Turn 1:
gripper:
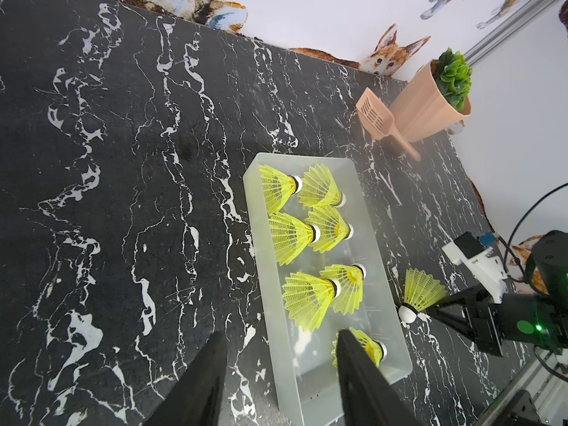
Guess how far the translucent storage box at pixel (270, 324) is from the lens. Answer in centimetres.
28.7 centimeters
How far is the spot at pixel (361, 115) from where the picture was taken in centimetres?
50.0 centimeters
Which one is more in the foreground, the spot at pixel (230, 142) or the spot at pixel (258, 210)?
the spot at pixel (258, 210)
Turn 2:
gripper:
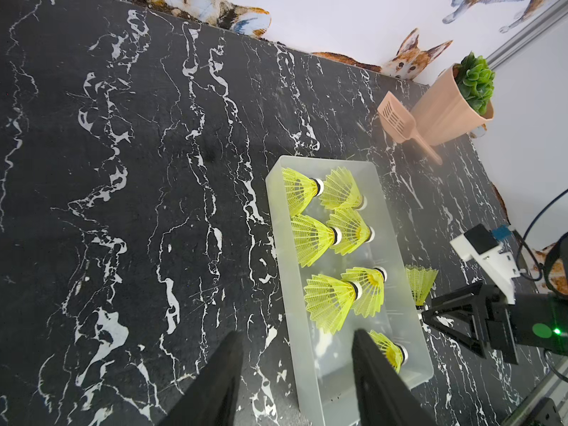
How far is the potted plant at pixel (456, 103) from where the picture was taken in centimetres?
44.7 centimeters
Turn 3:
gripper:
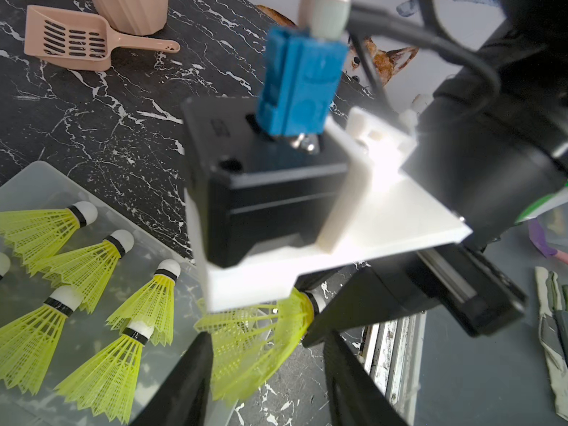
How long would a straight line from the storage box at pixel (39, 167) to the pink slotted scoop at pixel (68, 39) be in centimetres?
23.5 centimeters
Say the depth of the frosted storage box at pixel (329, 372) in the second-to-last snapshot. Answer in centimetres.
30.3 centimeters
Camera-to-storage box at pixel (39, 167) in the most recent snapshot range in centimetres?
22.3 centimeters
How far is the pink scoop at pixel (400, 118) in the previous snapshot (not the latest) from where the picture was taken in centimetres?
53.6 centimeters
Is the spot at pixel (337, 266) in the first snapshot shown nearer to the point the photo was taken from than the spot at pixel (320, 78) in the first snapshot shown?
yep
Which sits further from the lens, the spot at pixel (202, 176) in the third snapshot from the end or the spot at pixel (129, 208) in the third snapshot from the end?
the spot at pixel (202, 176) in the third snapshot from the end
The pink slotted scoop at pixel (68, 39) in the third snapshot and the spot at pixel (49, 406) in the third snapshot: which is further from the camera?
the pink slotted scoop at pixel (68, 39) in the third snapshot
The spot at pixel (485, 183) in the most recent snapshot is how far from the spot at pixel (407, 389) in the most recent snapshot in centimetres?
37.9 centimeters
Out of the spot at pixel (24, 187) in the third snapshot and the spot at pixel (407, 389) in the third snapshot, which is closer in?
the spot at pixel (24, 187) in the third snapshot
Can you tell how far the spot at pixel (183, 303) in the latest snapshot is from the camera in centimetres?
28.3 centimeters
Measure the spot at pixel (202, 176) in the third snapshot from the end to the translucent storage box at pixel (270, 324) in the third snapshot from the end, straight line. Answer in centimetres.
19.6 centimeters
